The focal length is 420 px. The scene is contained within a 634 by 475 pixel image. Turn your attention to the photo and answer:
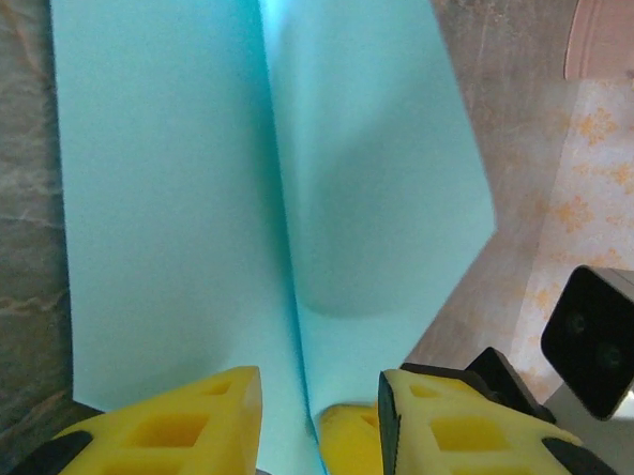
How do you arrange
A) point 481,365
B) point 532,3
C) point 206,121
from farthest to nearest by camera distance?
point 532,3 > point 481,365 > point 206,121

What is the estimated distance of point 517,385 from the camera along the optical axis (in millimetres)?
174

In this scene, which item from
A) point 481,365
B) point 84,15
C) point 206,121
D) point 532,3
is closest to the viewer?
point 84,15

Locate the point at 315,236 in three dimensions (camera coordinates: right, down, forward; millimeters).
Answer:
(0, 0, 108)

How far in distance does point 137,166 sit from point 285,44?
4.1cm

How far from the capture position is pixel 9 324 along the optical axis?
6.2 cm

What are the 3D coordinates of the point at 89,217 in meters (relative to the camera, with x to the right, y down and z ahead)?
(-0.037, -0.003, 0.069)

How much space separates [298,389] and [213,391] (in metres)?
0.057

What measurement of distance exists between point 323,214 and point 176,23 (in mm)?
53

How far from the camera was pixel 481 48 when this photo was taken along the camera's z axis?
21.1cm

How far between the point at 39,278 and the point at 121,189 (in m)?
0.019

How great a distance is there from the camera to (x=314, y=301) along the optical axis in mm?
117

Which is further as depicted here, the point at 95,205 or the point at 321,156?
the point at 321,156

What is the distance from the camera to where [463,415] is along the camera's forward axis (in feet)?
0.229

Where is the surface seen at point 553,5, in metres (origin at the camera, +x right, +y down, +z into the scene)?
(0.188, -0.184, 0.331)

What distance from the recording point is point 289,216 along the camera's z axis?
10.8 centimetres

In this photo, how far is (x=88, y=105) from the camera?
65 mm

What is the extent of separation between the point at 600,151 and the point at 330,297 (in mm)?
698

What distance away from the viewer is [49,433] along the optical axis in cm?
7.2

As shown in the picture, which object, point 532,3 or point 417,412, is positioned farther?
point 532,3

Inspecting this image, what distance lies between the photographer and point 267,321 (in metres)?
0.114

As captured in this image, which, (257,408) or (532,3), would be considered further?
(532,3)

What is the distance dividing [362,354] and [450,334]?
0.613 feet
